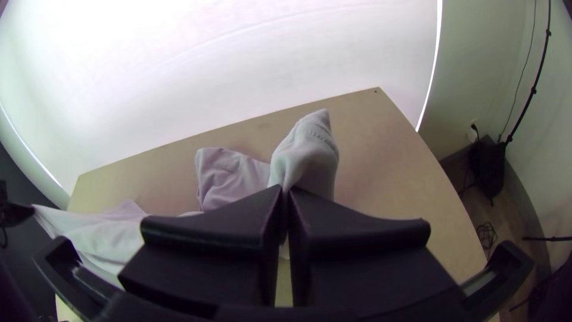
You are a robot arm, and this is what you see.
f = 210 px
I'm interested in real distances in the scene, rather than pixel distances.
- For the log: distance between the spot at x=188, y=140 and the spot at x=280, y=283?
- About 16.5 inches.
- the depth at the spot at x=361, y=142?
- About 14.9 inches.
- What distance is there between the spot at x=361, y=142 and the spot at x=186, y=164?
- About 15.4 inches.
